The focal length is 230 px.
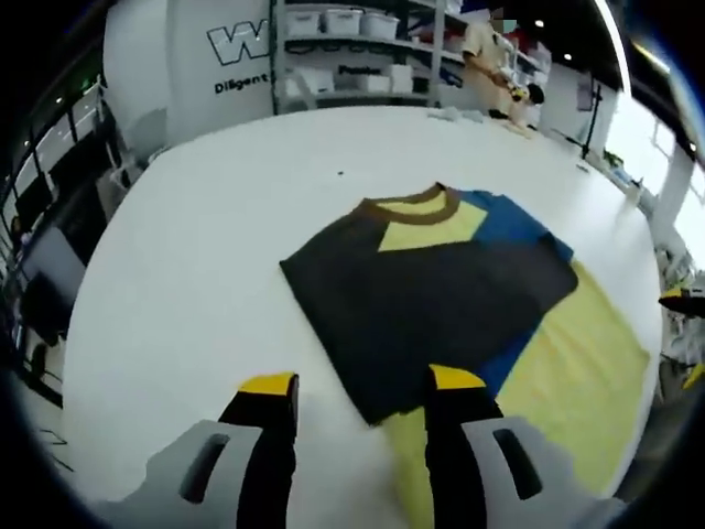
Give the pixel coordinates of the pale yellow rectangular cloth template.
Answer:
(573, 375)

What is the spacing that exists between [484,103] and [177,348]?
170.1 cm

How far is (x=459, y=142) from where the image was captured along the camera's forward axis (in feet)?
1.654

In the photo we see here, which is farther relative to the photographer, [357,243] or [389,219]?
[389,219]

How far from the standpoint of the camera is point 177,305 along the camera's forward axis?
0.556 feet

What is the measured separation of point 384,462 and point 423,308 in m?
0.115

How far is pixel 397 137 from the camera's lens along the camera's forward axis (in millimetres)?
483

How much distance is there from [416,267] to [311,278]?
0.092 metres

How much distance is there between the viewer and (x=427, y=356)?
144 mm

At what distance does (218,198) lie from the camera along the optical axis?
0.292 m

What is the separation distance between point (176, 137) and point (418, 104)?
8.992 ft

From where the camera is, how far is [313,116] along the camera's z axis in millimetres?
646

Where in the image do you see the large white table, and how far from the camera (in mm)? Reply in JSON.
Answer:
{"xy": [187, 274], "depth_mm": 195}

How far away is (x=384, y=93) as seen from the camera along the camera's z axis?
1.742 m

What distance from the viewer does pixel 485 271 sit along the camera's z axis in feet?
0.651

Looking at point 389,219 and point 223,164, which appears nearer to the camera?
point 389,219

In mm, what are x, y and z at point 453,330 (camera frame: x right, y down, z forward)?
(71, 49, 158)

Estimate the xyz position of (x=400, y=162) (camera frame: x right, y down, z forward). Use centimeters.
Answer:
(7.5, -17.5, 37.3)

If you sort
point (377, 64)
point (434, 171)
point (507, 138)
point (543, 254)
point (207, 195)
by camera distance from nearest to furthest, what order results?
1. point (543, 254)
2. point (207, 195)
3. point (434, 171)
4. point (507, 138)
5. point (377, 64)
